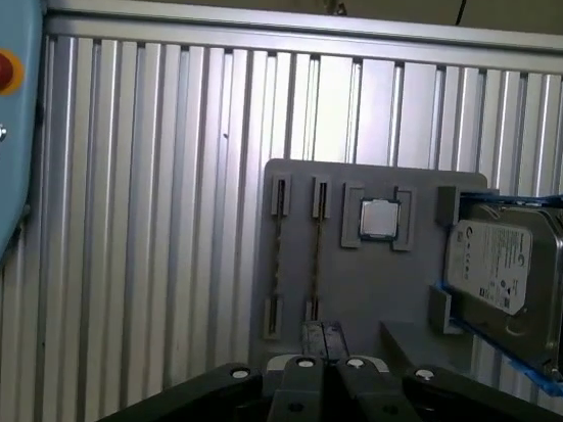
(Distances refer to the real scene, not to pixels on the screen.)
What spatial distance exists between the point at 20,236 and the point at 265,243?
0.741 ft

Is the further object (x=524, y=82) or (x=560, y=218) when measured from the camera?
(x=524, y=82)

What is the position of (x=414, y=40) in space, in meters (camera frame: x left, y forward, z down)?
(-0.123, 0.367, -0.158)

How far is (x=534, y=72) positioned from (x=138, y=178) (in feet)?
1.26

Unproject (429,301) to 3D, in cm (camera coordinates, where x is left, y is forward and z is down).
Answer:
(-13.8, 37.2, 8.5)

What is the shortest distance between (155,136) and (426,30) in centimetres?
26.7

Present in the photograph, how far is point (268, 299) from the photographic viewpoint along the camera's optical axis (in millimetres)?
361

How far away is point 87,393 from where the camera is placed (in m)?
0.38

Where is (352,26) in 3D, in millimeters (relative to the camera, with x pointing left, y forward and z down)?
(-64, 364, -169)

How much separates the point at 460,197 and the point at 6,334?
431 mm

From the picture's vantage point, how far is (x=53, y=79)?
36.9 centimetres

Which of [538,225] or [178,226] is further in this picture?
[178,226]

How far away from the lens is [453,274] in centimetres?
34.9

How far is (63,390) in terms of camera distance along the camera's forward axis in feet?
1.26

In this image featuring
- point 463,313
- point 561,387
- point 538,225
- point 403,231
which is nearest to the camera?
point 561,387

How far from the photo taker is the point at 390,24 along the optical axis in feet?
1.19

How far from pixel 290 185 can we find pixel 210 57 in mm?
140

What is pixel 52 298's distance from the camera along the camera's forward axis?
1.241 feet

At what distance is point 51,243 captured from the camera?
375 millimetres

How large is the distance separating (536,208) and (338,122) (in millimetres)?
182

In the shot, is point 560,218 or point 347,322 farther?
point 347,322

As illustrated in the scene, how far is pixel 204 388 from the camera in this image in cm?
9.7

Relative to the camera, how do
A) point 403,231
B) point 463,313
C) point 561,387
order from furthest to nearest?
point 403,231, point 463,313, point 561,387
